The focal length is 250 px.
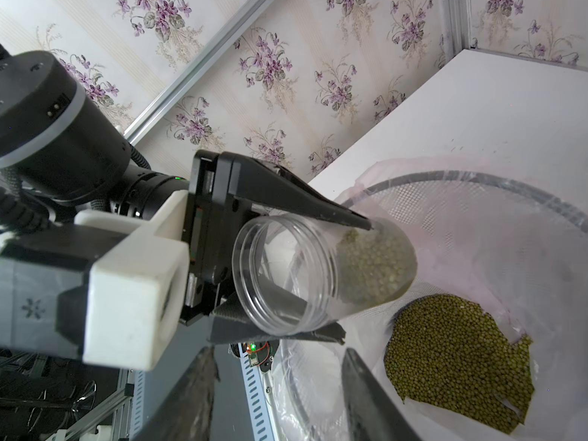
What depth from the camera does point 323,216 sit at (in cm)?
13.8

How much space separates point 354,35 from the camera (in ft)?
1.988

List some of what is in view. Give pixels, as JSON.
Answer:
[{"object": "clear lidless jar", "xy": [323, 272]}]

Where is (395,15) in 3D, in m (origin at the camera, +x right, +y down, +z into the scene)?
(0.237, -0.453, 0.613)

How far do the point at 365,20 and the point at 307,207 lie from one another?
0.644 meters

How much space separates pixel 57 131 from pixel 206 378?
5.15 inches

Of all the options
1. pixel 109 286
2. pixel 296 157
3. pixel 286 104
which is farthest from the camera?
pixel 296 157

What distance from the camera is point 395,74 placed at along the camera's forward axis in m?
0.704

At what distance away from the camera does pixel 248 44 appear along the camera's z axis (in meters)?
0.535

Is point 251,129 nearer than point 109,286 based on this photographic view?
No

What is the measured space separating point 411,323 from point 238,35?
0.578 m

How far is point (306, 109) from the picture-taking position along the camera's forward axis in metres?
0.668

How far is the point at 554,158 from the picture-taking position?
17.68 inches

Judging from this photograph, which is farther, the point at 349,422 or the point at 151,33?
the point at 151,33

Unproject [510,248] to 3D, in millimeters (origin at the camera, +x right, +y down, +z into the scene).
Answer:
(177, 22, 222)

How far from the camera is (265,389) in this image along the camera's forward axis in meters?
0.493

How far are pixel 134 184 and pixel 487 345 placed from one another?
1.443 feet

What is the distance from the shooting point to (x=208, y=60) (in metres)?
0.497
